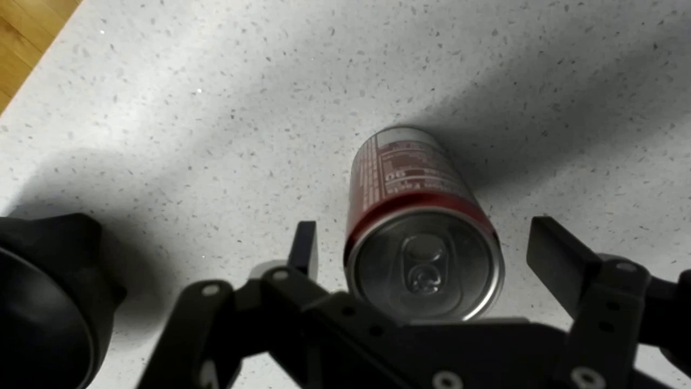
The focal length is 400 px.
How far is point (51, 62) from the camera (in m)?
0.205
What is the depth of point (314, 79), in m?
0.205
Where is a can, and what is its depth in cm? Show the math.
Location: (423, 261)
Opposite edges: (346, 225), (491, 225)
Apparent size = 491 − 346 = 145 px
Physical size ≈ 5.1 cm
Depth = focal length × physical size ÷ apparent size = 400 × 5.1 ÷ 145 = 14.1 cm
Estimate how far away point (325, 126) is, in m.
0.214
